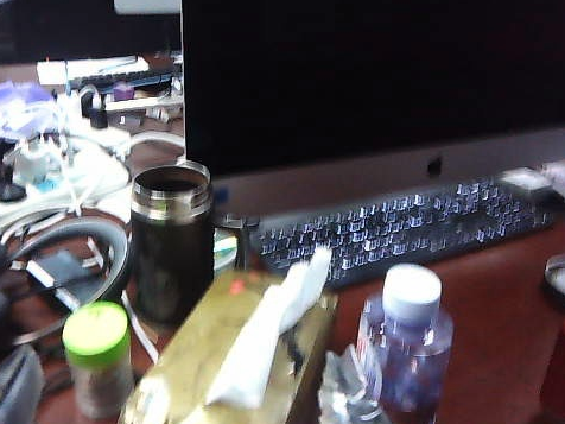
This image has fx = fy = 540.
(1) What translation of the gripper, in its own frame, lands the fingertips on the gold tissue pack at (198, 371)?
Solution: 1.5 cm to the left, 24.0 cm down, 17.7 cm forward.
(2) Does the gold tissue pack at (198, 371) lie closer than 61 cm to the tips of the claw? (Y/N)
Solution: Y.
